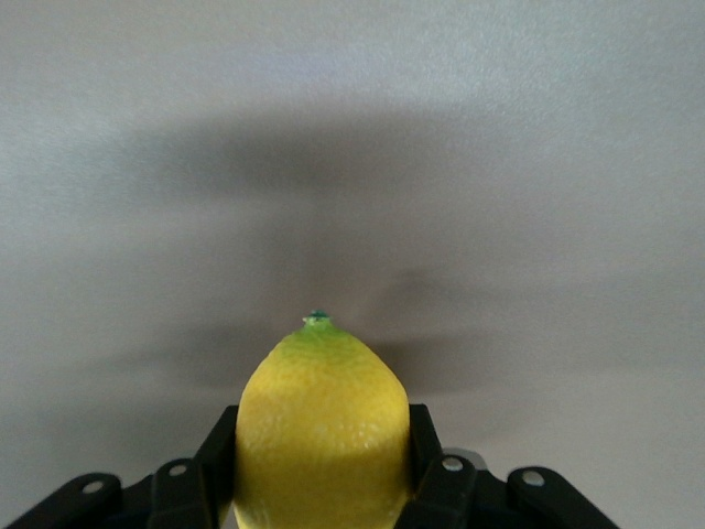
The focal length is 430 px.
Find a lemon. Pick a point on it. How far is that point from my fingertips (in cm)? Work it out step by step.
Where the fingertips would meet: pixel (327, 421), depth ≈ 16.4 cm
Lemon: pixel (322, 429), depth ≈ 12.4 cm
Ahead = object depth − fingertip depth = 12.4 − 16.4 = -4.0 cm
Right of the fingertips ≈ 0.1 cm
Down from the fingertips ≈ -1.2 cm
Total distance = √(ahead² + right² + down²) = √((-4.0)² + 0.1² + (-1.2)²) = 4.2 cm
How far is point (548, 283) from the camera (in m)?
0.17
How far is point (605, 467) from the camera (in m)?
0.20
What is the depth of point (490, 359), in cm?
18.7
